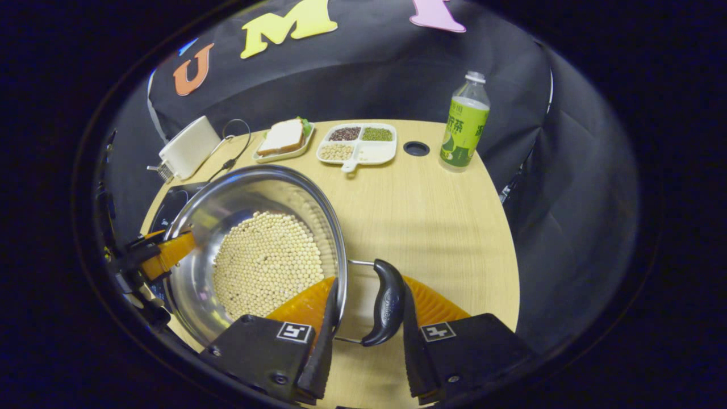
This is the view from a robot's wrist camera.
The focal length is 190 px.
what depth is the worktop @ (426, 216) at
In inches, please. 10.0 inches
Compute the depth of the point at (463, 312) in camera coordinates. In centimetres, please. 7.6 centimetres
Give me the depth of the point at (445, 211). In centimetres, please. 25.6 centimetres
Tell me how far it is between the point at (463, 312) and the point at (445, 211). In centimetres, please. 20.1 centimetres
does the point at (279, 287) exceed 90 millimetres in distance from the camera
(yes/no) yes
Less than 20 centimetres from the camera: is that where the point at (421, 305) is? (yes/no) yes
